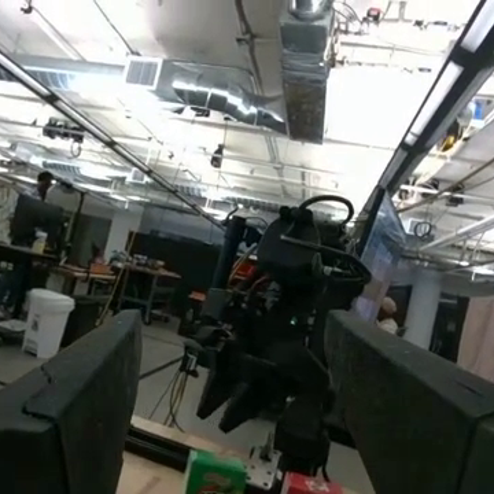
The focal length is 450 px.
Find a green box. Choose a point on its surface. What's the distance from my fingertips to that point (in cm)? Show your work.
Where the fingertips would meet: pixel (235, 329), depth: about 11.0 cm
Green box: pixel (213, 474), depth: about 55.5 cm
Forward = object depth - fingertip depth = 55.5 - 11.0 = 44.5 cm
Right of the fingertips: about 1.4 cm
Down from the fingertips: about 26.1 cm
Straight-line distance = sqrt(forward^2 + right^2 + down^2) = sqrt(44.5^2 + 1.4^2 + 26.1^2) = 51.6 cm
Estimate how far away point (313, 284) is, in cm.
47.5
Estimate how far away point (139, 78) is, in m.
3.808
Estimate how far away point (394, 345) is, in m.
0.084
